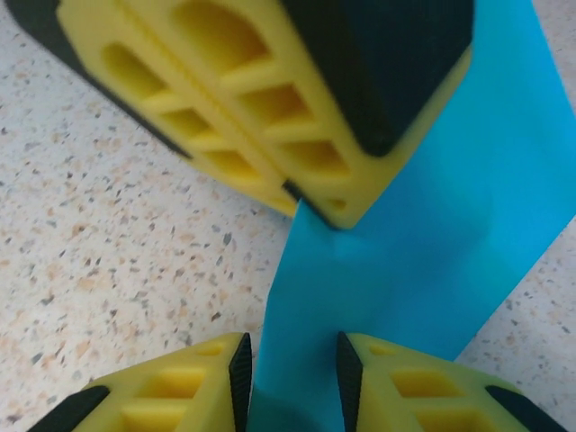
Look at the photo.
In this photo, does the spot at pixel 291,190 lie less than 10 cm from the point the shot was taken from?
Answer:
Yes
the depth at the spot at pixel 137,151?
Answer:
14 cm
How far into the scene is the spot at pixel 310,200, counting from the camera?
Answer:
7 cm
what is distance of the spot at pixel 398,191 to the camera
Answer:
11 cm
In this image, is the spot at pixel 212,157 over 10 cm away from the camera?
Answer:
No
